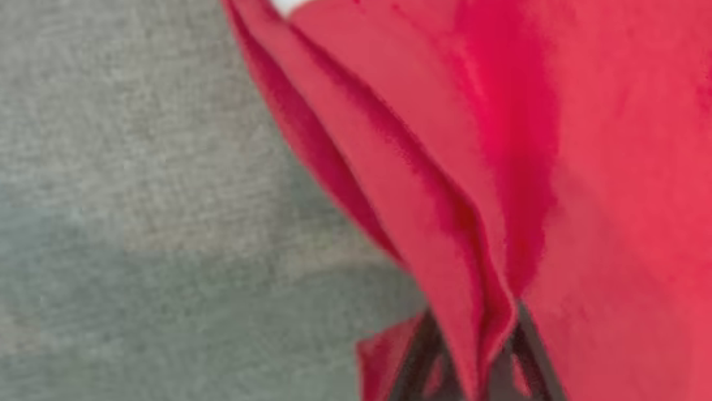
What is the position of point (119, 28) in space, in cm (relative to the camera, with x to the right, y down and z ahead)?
(-4.6, -3.4, 14.0)

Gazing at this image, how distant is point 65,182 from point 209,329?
42 mm

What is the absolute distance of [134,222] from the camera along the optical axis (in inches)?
5.66

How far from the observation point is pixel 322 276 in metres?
0.148

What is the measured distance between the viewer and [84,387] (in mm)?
147

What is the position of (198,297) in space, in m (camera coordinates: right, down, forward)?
(-0.034, 0.021, 0.147)

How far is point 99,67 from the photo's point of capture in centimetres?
14.0

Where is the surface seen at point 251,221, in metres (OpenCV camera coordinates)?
(-0.022, 0.005, 0.145)

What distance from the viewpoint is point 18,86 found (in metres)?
0.140

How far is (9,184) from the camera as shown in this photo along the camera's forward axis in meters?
0.141

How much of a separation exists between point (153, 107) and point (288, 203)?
33 millimetres

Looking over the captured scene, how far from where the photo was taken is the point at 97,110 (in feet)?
0.462

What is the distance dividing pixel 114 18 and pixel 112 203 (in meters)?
0.037

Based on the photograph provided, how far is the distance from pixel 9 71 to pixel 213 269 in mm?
54

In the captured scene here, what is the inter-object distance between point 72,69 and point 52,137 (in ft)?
0.046

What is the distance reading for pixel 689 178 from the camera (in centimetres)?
13.5

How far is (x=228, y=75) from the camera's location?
142mm
